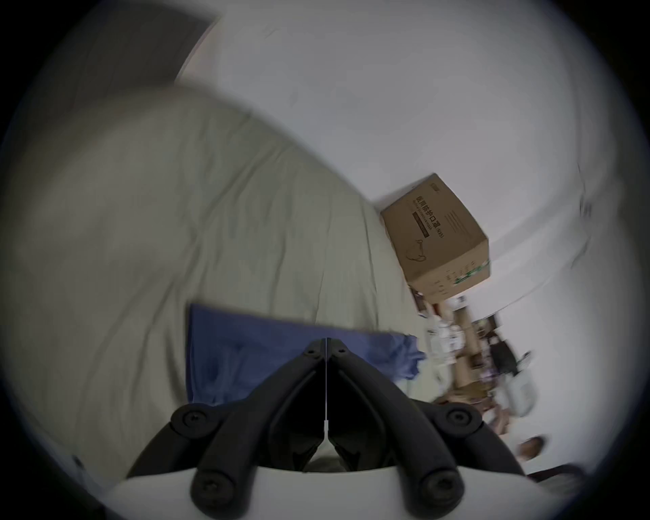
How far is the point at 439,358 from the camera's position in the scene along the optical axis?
2.595 feet

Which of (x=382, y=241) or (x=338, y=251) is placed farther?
(x=382, y=241)

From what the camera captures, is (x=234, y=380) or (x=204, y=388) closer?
(x=204, y=388)

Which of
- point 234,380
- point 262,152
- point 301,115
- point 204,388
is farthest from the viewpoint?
point 301,115

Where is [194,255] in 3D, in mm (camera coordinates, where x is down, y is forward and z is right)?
(-8, 231, -183)

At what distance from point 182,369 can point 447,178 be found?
5.115 feet

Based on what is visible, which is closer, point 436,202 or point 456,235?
point 456,235

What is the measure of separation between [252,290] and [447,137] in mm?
1309

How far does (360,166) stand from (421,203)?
450 millimetres

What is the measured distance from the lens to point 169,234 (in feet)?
0.695

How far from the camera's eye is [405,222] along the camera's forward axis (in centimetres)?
112.7

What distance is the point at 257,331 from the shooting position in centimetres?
25.1

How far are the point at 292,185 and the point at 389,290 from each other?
0.509 meters

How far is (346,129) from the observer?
851mm

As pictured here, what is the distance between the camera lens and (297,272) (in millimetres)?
376

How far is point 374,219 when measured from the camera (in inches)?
42.17

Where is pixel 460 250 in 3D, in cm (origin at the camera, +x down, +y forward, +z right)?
(-5.2, 80.6, 67.3)

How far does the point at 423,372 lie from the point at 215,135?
1064 mm

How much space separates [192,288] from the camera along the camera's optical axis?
8.20 inches

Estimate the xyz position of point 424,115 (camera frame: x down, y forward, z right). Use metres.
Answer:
(-0.802, 0.768, 0.546)

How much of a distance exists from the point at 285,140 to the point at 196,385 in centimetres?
87.6

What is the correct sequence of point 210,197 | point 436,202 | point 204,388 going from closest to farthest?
1. point 204,388
2. point 210,197
3. point 436,202

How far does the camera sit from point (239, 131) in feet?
1.618
